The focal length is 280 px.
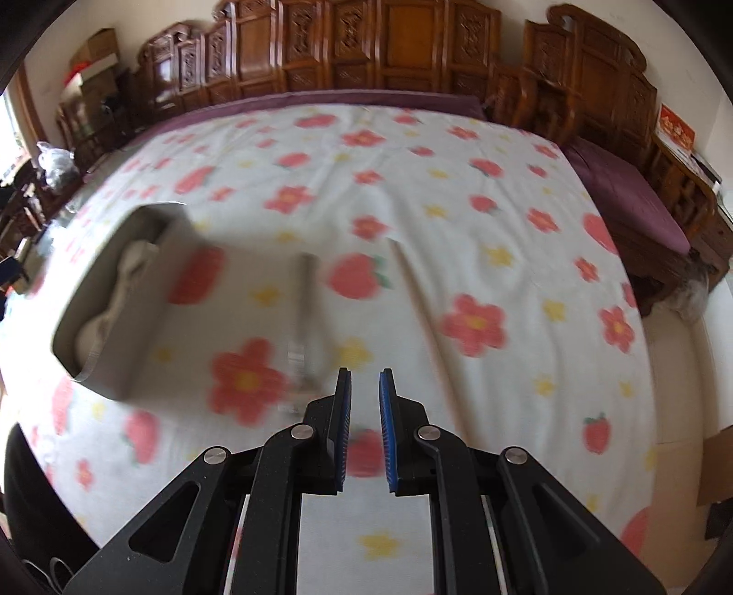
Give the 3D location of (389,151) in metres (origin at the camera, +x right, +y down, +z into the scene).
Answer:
(0.034, -0.223, 0.355)

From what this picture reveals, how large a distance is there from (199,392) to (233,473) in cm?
15.3

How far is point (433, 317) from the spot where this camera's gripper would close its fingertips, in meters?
0.10

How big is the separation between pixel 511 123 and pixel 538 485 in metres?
0.75

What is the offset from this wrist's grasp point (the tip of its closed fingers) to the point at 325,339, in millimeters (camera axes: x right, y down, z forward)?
(-31, -13, 79)

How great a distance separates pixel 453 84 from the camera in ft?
2.64

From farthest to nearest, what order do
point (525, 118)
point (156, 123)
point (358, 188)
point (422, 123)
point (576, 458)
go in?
point (156, 123)
point (525, 118)
point (422, 123)
point (358, 188)
point (576, 458)

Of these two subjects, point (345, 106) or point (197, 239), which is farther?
point (345, 106)

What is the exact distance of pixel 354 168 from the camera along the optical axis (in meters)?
0.33

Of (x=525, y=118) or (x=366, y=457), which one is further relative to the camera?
(x=525, y=118)

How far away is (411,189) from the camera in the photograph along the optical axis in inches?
11.96

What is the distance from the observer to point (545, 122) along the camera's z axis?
551mm

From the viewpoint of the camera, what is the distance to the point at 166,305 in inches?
8.92

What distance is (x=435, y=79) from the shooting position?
0.81 m

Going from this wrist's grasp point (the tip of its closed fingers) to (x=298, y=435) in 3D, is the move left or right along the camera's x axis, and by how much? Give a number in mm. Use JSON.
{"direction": "left", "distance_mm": 21}

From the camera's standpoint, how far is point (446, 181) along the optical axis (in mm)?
314

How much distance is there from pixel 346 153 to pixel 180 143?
1.486 ft

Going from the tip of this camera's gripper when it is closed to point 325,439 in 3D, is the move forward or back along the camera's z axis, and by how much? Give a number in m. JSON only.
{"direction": "back", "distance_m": 0.051}

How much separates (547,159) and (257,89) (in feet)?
4.18

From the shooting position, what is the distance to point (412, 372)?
0.632 feet

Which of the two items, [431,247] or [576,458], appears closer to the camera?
[576,458]

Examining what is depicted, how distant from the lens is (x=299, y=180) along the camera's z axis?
32.4 cm

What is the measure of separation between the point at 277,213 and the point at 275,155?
15.4 cm

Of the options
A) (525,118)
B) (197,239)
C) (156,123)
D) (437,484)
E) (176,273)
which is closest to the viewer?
(437,484)

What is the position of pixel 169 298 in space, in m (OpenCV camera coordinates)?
(-0.193, -0.010, 0.230)

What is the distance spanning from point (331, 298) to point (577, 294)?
0.779 feet

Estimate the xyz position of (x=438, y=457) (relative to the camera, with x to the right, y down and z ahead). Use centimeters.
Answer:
(2.0, 4.1, 6.9)
